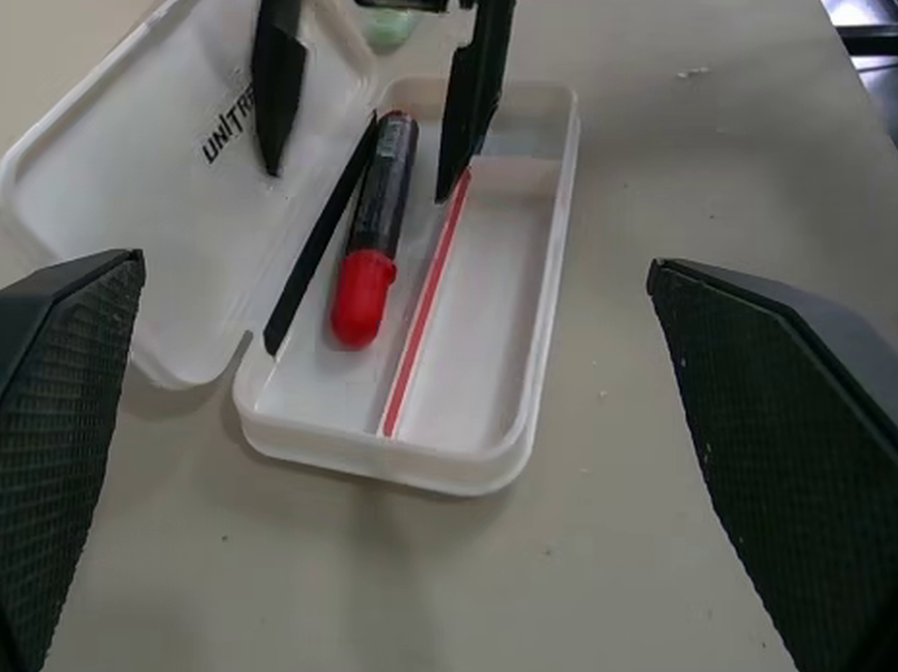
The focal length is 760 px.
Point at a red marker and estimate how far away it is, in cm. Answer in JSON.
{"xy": [369, 230], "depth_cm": 26.5}
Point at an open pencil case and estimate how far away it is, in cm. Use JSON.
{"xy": [501, 404], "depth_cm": 22.2}
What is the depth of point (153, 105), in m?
0.242
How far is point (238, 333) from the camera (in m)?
0.250
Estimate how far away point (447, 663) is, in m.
0.169
